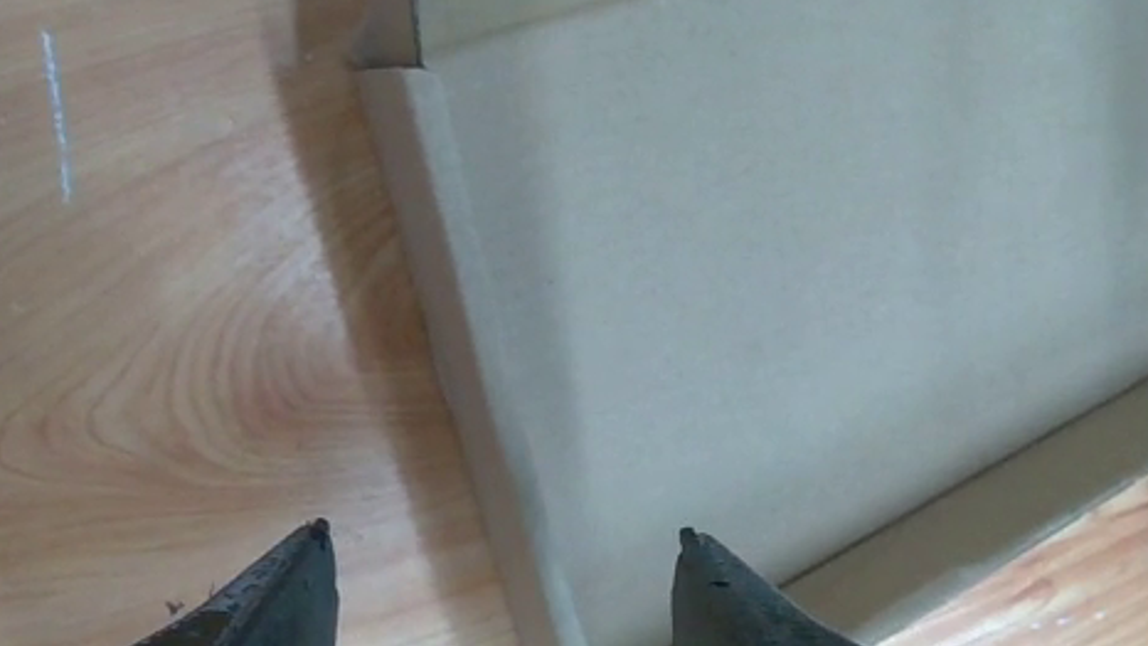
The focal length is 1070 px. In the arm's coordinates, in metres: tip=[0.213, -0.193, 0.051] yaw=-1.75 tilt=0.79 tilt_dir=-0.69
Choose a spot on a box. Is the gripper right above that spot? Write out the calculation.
Box: pixel (897, 122)
Spot straight below the gripper: (392, 477)
Error right in the image ≈ 0.111 m
Error up in the image ≈ 0.065 m
Image right, in the arm's axes = (cos(yaw), sin(yaw)) = (cos(-1.75), sin(-1.75)) = (-0.178, -0.984)
Image up, in the arm's axes = (-sin(yaw), cos(yaw)) = (0.984, -0.178)
Move = error right * image right + error up * image up = 0.111 * (-0.178, -0.984) + 0.065 * (0.984, -0.178) = (0.044, -0.121) m
Goal = tip + move = (0.213, -0.193) + (0.044, -0.121) = (0.257, -0.314) m
Distance to move = sqrt(0.044^2 + (-0.121)^2) = 0.129 m
Lined up (within 0.02 m)? 0.129 >= 0.02, so no
